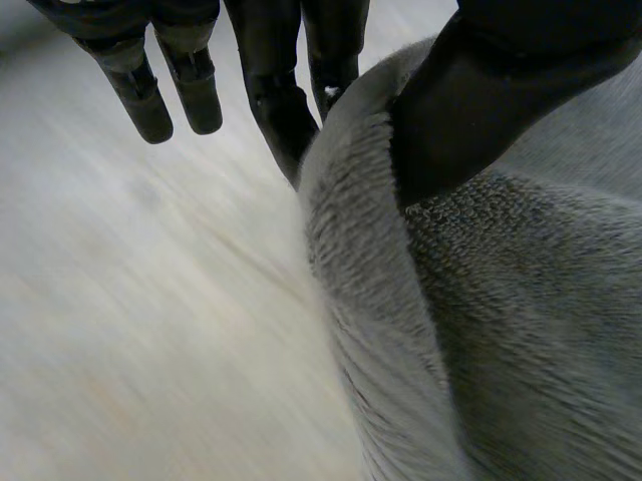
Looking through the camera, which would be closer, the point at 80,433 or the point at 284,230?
the point at 80,433

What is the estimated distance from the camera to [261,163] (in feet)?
2.677

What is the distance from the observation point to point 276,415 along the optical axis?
0.557 m

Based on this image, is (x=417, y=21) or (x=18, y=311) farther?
(x=417, y=21)

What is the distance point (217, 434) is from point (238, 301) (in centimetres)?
20.2

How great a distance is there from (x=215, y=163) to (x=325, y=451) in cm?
56.8

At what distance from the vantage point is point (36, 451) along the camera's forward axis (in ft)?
1.804

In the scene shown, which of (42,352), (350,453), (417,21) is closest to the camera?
(350,453)

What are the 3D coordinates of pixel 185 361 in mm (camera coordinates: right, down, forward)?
(-211, 181, 604)

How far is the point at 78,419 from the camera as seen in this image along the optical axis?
1.862ft

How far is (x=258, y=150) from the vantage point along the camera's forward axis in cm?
83.7

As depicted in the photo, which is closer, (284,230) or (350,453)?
(350,453)

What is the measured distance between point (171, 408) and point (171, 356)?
0.077m

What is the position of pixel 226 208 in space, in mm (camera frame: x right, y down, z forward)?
(-183, -67, 751)

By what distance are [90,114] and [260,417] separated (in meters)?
0.728

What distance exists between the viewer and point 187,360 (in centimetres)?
60.4

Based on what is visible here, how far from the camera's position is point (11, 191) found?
0.750 meters

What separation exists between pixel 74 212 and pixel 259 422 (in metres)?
0.522

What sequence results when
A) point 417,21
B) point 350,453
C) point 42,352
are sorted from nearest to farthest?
1. point 350,453
2. point 42,352
3. point 417,21

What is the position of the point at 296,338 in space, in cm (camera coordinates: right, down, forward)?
(-4.0, 14.7, 61.5)

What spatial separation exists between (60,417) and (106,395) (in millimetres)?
68

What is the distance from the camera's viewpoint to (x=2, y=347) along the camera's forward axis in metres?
0.615

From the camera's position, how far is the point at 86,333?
2.064 feet
